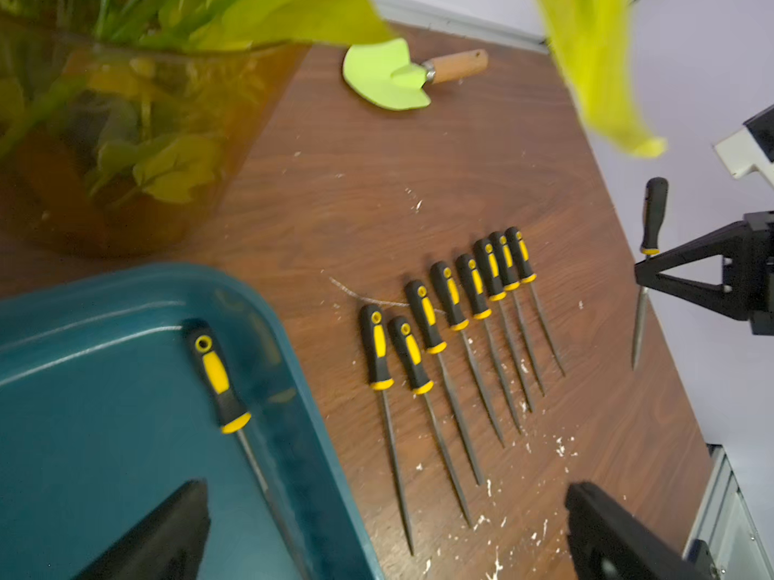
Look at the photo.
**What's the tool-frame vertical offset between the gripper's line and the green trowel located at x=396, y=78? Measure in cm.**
Up: 9.1 cm.

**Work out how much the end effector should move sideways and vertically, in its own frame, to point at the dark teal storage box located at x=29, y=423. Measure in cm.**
Left: 17.0 cm and down: 4.9 cm.

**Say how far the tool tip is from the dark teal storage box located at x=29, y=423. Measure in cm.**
18.9 cm.

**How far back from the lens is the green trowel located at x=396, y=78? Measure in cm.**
38.6 cm.

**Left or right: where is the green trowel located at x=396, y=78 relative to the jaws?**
Right.

